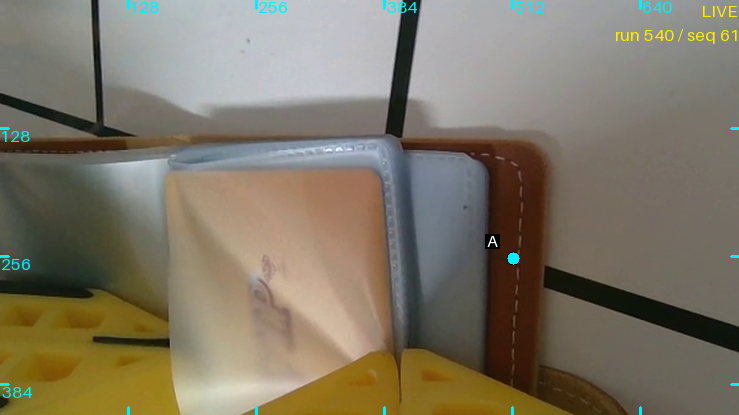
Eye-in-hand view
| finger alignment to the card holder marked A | right 19 mm, then up 26 mm |
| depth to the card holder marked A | 85 mm |
